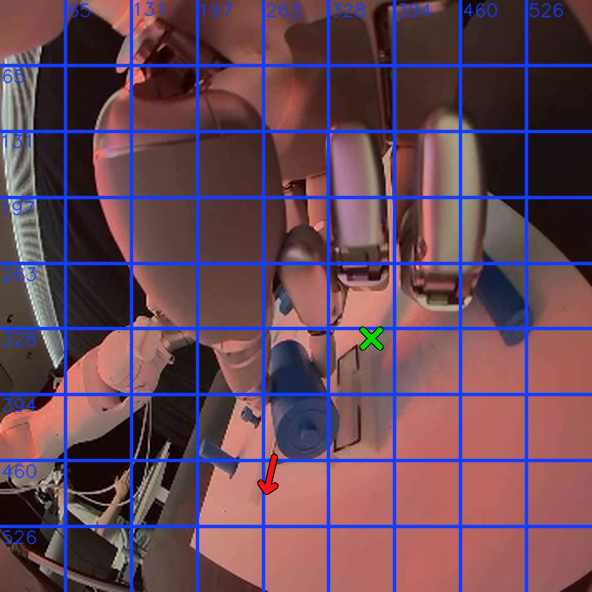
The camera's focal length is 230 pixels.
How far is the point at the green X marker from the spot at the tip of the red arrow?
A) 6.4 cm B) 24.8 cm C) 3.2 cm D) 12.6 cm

D) 12.6 cm

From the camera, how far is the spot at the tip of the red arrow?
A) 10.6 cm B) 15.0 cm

B) 15.0 cm

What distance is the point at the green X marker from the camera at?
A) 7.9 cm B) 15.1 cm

B) 15.1 cm

